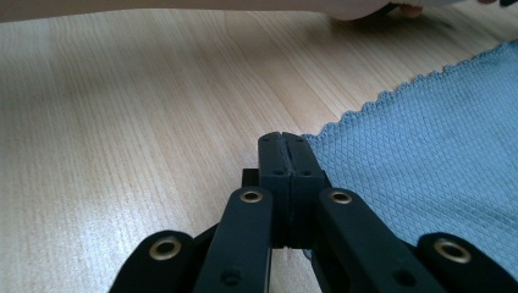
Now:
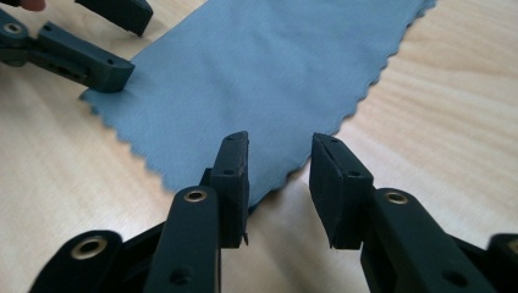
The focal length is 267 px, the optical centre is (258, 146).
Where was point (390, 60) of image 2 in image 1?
out of view
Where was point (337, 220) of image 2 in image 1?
on the gripper
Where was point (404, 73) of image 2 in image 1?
out of view
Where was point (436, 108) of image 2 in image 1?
out of view
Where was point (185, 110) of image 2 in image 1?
out of view
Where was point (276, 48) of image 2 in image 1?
out of view
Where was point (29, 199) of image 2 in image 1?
out of view
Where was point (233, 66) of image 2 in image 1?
out of view
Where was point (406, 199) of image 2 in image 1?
on the gripper
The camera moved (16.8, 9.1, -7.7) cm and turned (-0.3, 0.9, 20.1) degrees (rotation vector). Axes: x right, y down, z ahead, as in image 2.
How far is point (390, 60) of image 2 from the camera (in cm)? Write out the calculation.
Match in image 1: out of view, so can't triangulate
Depth ≈ 15.1 cm
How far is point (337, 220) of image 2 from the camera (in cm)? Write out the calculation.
Match in image 1: it moves with the camera, so can't triangulate
Depth ≈ 7.2 cm
